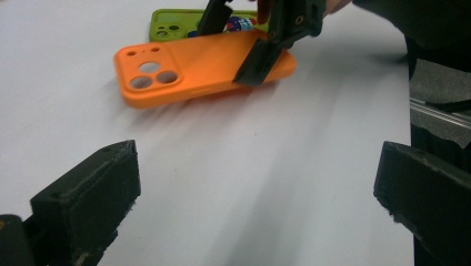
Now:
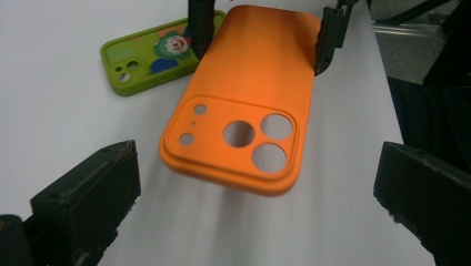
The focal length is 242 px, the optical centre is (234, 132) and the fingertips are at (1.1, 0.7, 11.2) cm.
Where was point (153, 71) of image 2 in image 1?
[189, 37]
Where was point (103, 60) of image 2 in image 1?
[152, 18]
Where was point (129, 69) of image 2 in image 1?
[170, 30]
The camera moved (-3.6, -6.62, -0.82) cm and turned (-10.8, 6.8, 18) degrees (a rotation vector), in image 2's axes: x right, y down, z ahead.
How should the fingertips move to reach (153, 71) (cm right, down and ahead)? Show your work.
In image 1: (189, 37)
Lens distortion: small
With the camera's turn undone = (189, 37) rotated by (10.8, -6.8, -18) degrees = (114, 2)
Parallax in y = 2 − 71 = -69 px
Pixels from centre = 2 − 132 = -130 px
Depth = (focal length × move down − pixels from centre × move ahead) ÷ parallax = (242 × (-6.62) − (-130) × (-0.82)) ÷ (-69) = (-1602.04 − 106.6) ÷ (-69) = -1708.64 ÷ (-69) = 24.8 cm
Right of the camera = (x − centre x) × depth ÷ focal length = (153 − 234) × 24.8 ÷ 242 = -8.3 cm
Down from the camera = (y − centre y) × depth ÷ focal length = (71 − 132) × 24.8 ÷ 242 = -6.3 cm
From the fingertips = (right, down, depth) − fingertips = (-8.3, -6.3, 24.8) − (1.1, 0.7, 11.2) = (-9.4, -7.0, 13.6) cm
Between the fingers? no
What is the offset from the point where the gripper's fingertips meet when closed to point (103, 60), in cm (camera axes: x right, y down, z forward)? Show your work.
In image 1: (152, 18)
Lens distortion: small
With the camera's turn undone = (152, 18) rotated by (10.8, -6.8, -18) degrees = (62, -10)
Parallax in y = -10 − 60 = -70 px
Pixels from centre = -10 − 132 = -142 px
Depth = (focal length × move down − pixels from centre × move ahead) ÷ parallax = (242 × (-6.62) − (-142) × (-0.82)) ÷ (-70) = (-1602.04 − 116.44) ÷ (-70) = -1718.48 ÷ (-70) = 24.5 cm
Right of the camera = (x − centre x) × depth ÷ focal length = (103 − 234) × 24.5 ÷ 242 = -13.3 cm
Down from the camera = (y − centre y) × depth ÷ focal length = (60 − 132) × 24.5 ÷ 242 = -7.3 cm
From the fingertips = (right, down, depth) − fingertips = (-13.3, -7.3, 24.5) − (1.1, 0.7, 11.2) = (-14.4, -8.0, 13.3) cm
Between the fingers? no
